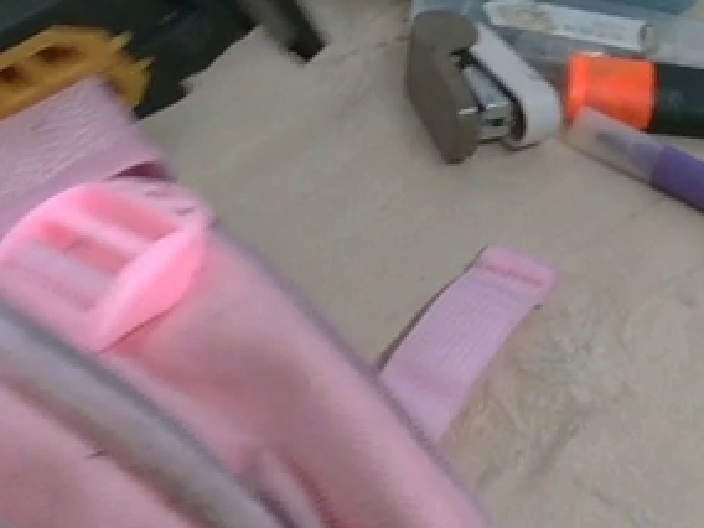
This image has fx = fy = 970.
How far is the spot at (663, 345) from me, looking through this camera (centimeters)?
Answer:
29.4 centimeters or so.
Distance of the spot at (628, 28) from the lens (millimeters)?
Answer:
It's 393 millimeters away.
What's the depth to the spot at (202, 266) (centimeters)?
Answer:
Roughly 18.2 centimeters from the viewpoint.
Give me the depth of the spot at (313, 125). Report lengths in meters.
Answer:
It's about 0.369 meters away.
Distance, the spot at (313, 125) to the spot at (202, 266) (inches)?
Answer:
Around 7.6 inches.
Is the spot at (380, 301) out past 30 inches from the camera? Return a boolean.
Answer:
false
